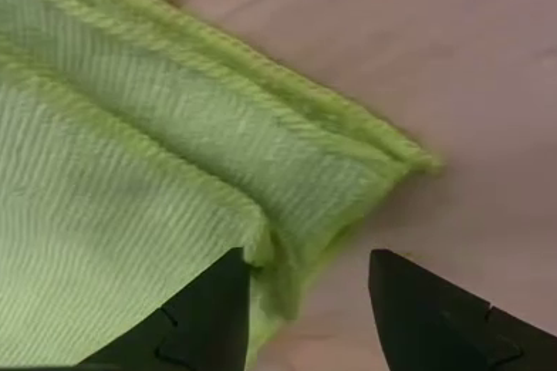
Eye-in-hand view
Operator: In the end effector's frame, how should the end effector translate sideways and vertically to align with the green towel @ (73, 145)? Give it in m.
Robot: Move the gripper 0.058 m to the left and 0.027 m up.
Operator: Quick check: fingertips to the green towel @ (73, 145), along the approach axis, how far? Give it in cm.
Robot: I'd say 0.7 cm.
